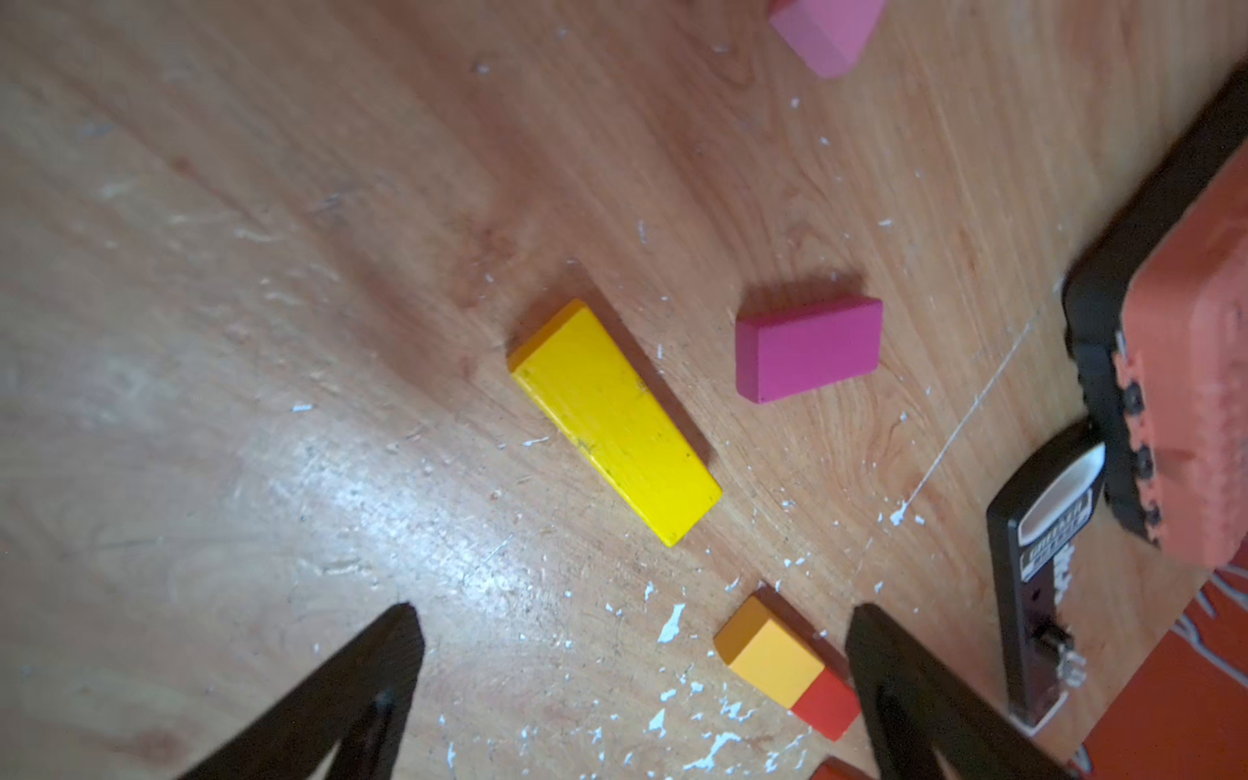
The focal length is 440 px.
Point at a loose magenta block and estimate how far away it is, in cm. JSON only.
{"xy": [806, 347], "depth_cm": 16.5}
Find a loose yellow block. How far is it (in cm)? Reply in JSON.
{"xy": [615, 422], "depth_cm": 14.4}
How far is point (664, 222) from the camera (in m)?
0.15
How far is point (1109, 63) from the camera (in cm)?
20.8
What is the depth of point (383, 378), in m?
0.13
